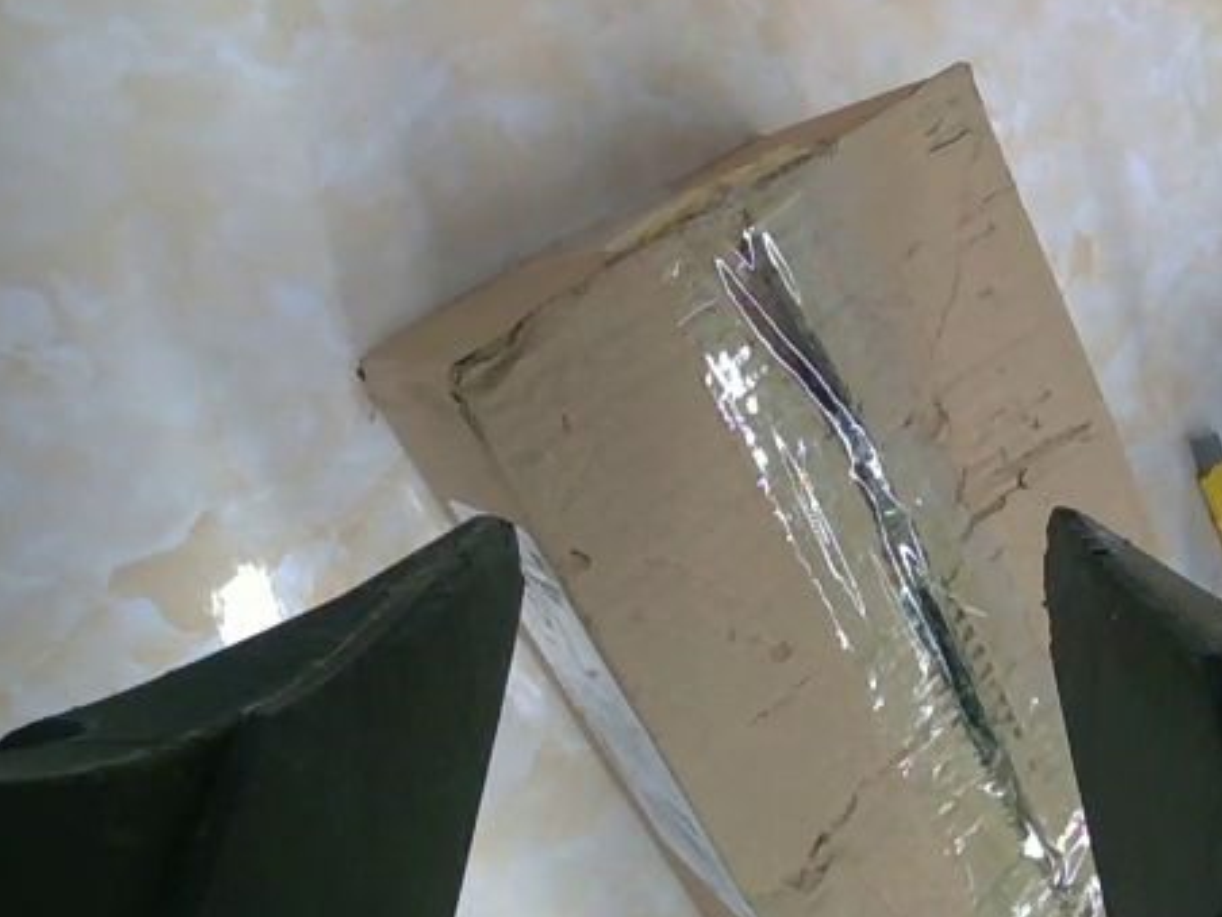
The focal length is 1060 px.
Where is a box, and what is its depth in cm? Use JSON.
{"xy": [785, 417], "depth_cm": 26.0}
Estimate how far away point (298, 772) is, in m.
0.083
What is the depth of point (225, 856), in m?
0.073
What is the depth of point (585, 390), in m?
0.231
